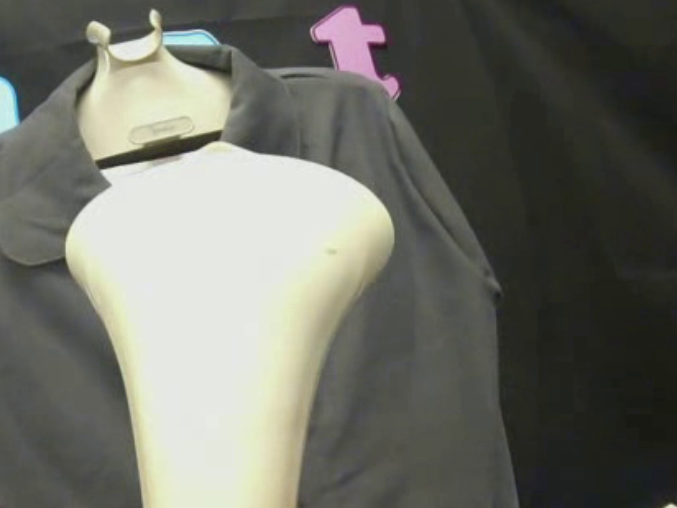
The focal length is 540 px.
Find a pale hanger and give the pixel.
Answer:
(148, 102)

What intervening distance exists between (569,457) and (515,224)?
679 mm

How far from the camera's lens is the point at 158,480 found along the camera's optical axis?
0.343 ft

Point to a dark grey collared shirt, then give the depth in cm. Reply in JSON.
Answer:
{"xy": [7, 374], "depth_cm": 31.6}

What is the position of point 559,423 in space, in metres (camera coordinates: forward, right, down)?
(1.219, 0.580, 0.450)

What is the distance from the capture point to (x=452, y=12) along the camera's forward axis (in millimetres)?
1363

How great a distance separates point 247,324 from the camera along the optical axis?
0.379 ft

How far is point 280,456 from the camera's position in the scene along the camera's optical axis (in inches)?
4.36

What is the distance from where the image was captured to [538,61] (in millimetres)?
1226

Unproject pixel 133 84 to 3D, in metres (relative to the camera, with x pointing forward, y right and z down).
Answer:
(0.394, -0.154, -0.163)

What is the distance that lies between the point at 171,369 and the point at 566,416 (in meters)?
1.323

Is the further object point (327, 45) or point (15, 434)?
point (327, 45)

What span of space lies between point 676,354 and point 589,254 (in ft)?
1.072

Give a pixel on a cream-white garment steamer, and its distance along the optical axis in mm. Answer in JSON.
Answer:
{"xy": [221, 420], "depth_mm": 108}

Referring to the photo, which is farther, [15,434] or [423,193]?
[423,193]

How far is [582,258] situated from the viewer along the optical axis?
1.177 metres

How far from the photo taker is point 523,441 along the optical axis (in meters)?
1.286

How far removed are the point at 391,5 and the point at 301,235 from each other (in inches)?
54.80

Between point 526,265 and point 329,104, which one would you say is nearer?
point 329,104

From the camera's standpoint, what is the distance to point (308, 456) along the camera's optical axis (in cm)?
39.3
